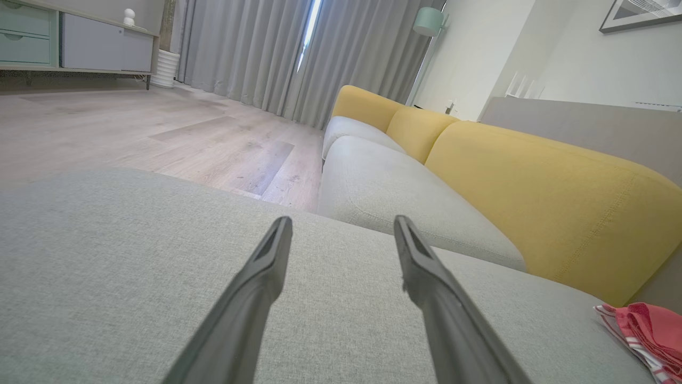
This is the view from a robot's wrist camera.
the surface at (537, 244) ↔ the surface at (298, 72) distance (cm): 333.4
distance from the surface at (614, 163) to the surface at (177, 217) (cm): 98.0
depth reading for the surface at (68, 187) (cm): 29.4
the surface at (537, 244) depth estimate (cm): 74.2
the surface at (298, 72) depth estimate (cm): 332.1
